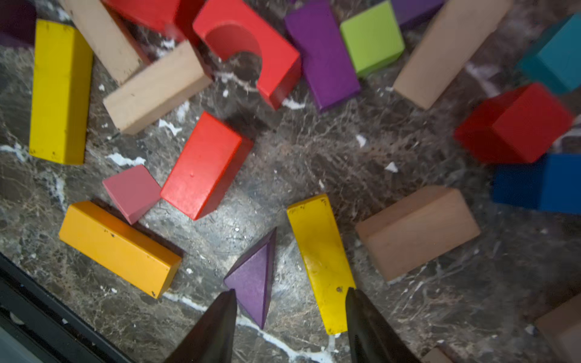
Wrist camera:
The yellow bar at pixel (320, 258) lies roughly 50 millimeters from the fingertips.
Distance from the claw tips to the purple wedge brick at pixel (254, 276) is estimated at 42 millimeters.
